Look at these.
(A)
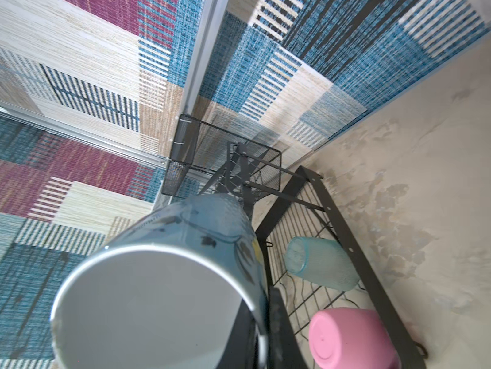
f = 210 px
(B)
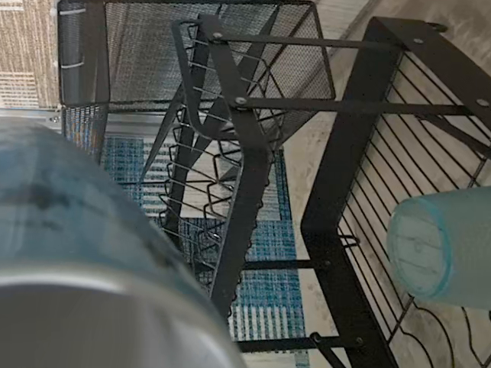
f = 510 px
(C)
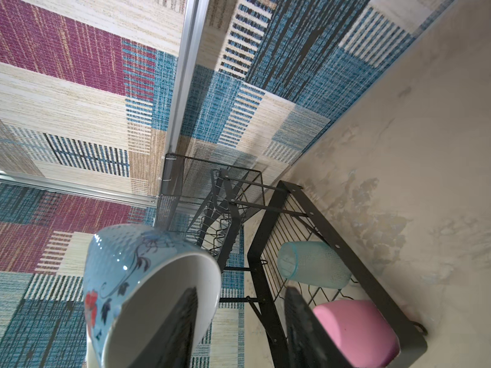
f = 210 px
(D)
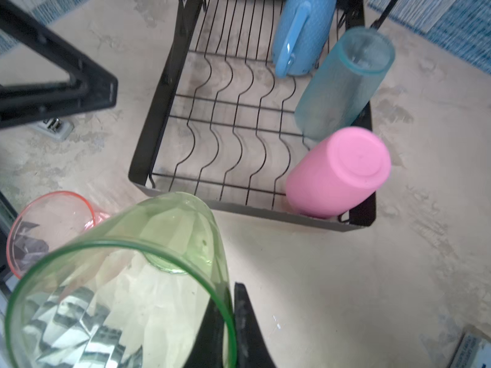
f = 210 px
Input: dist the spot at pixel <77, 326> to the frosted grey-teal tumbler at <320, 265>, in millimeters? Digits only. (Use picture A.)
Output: 307
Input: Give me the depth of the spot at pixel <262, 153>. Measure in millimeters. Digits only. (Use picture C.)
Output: 678
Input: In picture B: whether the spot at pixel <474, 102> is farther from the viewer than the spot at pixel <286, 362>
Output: no
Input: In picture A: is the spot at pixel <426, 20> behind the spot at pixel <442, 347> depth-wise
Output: yes
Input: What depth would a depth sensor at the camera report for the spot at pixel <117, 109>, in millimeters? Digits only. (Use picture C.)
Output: 515
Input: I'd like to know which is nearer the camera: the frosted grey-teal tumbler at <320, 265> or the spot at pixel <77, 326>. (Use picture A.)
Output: spot at pixel <77, 326>
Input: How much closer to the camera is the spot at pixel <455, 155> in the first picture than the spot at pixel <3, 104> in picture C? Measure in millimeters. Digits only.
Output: 200
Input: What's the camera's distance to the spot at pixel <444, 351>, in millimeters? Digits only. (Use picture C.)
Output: 269
